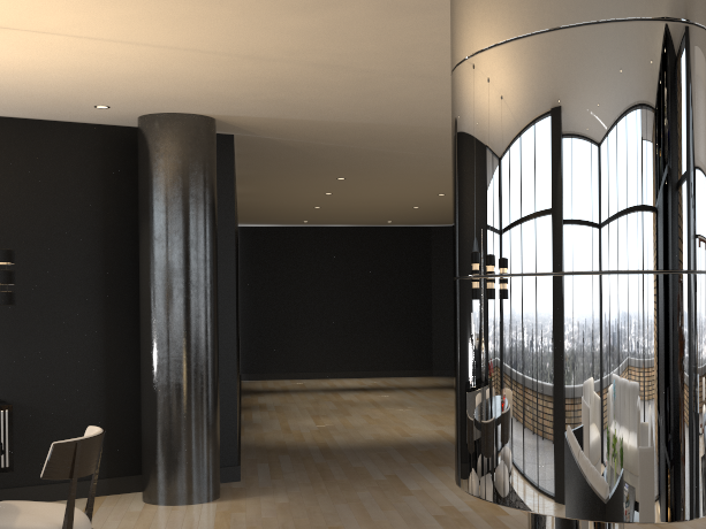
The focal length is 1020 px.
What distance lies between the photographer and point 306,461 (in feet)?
29.2

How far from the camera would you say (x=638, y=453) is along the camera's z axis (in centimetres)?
235

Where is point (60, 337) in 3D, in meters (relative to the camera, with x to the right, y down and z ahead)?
(-2.10, 0.53, 7.38)

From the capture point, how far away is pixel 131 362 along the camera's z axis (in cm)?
763

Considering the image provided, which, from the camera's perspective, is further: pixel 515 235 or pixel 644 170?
pixel 515 235

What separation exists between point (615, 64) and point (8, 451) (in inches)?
211

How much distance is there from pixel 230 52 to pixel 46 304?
2837 mm

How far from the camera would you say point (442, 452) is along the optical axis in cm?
929

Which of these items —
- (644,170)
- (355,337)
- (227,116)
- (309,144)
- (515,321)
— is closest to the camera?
(644,170)

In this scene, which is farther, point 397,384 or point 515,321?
point 397,384

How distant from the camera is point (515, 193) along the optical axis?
2547mm

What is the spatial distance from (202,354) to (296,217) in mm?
9329

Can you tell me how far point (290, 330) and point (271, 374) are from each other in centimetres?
85

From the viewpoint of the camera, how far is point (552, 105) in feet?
8.10

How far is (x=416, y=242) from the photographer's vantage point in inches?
723

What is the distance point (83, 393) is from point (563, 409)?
563cm

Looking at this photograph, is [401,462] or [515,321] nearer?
[515,321]

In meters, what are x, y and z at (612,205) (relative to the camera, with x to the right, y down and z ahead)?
(0.61, -0.14, 2.38)

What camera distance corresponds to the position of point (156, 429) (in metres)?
7.11

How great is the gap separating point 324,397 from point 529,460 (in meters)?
12.3

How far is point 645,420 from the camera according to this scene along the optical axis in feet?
7.70

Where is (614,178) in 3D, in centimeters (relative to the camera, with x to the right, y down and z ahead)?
(62, -20, 238)

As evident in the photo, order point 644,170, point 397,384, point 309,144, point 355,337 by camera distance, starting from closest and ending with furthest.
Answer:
point 644,170, point 309,144, point 397,384, point 355,337
